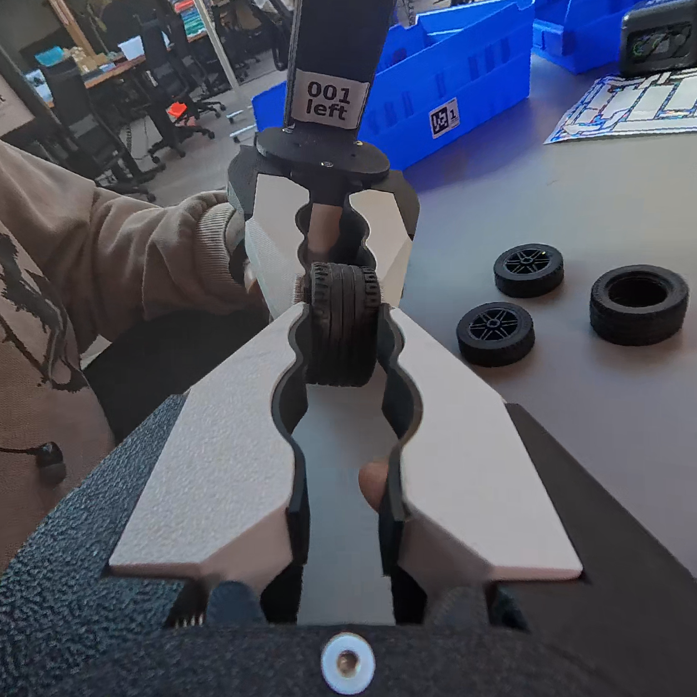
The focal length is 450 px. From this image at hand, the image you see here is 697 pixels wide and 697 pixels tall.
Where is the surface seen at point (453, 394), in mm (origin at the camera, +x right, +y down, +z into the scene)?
(22, 10, 95)

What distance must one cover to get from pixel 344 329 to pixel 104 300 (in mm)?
296

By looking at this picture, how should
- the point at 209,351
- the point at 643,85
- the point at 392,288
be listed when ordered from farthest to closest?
the point at 643,85, the point at 209,351, the point at 392,288

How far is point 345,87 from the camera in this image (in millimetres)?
238

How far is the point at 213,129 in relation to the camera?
4.680m

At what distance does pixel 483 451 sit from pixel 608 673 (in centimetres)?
3.6

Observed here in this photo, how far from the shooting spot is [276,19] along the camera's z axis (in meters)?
3.305

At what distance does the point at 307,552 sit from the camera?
20.6 cm

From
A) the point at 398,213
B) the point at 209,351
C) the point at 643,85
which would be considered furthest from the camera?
the point at 643,85

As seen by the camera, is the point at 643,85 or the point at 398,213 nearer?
the point at 398,213

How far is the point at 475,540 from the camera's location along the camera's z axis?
0.066 m

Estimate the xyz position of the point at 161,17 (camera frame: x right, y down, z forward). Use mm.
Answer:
(-1785, -3146, 4290)

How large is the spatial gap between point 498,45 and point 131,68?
4.660 meters

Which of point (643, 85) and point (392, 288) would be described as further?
point (643, 85)

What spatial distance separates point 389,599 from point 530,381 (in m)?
0.130

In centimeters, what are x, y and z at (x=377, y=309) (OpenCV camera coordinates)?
(1.0, -1.3, 14.7)

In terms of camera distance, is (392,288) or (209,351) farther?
(209,351)

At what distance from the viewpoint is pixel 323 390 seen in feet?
0.939

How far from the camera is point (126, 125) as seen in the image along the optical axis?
497.1cm

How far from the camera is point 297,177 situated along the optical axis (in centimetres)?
22.7

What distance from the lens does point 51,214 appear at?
332mm

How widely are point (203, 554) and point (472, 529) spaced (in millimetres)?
40

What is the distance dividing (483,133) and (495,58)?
0.249ft
